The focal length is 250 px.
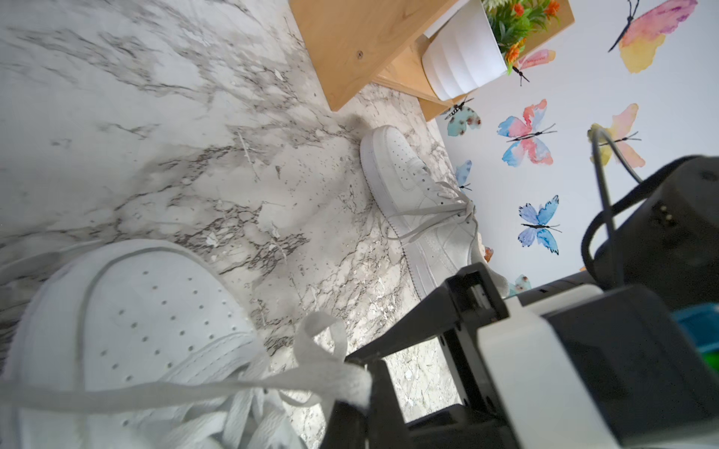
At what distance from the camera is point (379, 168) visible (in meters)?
0.352

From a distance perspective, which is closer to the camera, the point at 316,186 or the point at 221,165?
the point at 221,165

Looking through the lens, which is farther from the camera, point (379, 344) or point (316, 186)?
point (316, 186)

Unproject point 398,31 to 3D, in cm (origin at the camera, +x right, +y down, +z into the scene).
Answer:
(3.9, -20.2, 27.5)

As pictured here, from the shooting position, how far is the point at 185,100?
208mm

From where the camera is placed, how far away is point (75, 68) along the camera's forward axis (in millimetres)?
162

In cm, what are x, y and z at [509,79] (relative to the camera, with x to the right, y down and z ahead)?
(37.9, -36.1, 65.0)

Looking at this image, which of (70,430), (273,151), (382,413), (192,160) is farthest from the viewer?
(273,151)

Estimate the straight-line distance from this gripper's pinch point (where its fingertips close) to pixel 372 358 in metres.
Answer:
0.029

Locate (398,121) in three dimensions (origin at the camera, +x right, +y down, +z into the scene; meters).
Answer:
(0.073, -0.204, 0.513)

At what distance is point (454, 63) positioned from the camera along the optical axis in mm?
435

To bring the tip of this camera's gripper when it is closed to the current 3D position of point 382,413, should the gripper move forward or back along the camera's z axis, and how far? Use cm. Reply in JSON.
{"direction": "back", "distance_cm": 2.8}

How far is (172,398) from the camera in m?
0.104

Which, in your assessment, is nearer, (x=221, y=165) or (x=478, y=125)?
(x=221, y=165)

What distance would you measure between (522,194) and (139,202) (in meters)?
0.775

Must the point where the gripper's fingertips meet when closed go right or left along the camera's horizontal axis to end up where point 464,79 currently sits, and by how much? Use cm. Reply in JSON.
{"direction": "right", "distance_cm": 18.1}

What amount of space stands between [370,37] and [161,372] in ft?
1.110

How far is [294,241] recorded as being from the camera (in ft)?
0.824

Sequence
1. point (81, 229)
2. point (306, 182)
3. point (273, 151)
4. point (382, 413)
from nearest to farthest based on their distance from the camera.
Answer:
point (382, 413) < point (81, 229) < point (273, 151) < point (306, 182)

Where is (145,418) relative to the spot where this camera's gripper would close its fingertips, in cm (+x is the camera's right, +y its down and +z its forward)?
(-8.8, 2.2, 0.7)

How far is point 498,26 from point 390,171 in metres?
0.312

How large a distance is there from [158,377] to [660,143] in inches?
33.34

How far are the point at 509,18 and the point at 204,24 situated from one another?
0.448 meters

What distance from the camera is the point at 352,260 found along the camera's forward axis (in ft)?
1.007

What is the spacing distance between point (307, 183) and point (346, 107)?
165 millimetres

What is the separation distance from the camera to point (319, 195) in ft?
0.966

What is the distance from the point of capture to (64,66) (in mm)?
159
